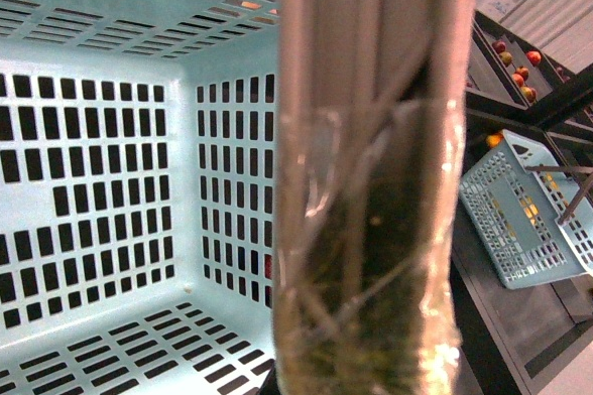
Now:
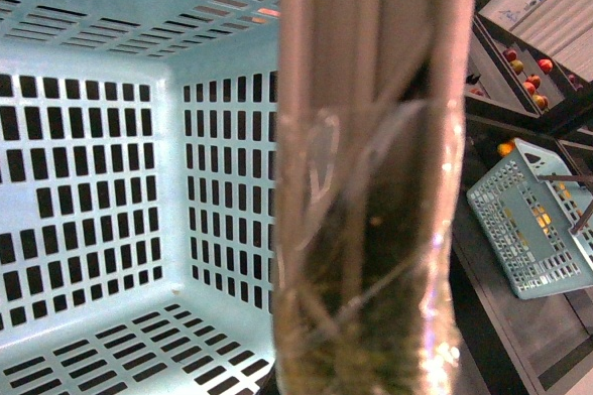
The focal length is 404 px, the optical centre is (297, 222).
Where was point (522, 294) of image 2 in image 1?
[510, 284]
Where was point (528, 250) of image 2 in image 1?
[516, 240]
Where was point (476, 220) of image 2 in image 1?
[465, 211]
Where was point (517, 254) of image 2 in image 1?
[505, 245]
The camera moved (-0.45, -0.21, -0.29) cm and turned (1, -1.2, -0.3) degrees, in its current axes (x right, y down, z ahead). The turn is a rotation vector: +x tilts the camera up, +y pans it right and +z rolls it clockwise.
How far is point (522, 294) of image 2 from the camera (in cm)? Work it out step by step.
Match in image 1: (510, 284)
Lens distortion: small
Corrected for the turn = (510, 284) rotated by (-1, 1.2, 0.3) degrees = (521, 293)
Shift in x = 521 - 522 = -1 px, too small to triangulate
Estimated depth ~ 100.9 cm
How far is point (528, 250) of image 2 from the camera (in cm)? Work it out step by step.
Match in image 1: (516, 240)
Lens distortion: small
Corrected for the turn = (516, 240) rotated by (-1, 1.2, 0.3) degrees = (527, 249)
Shift in x = 527 - 528 = -1 px, too small to triangulate
Estimated depth ~ 99.6 cm
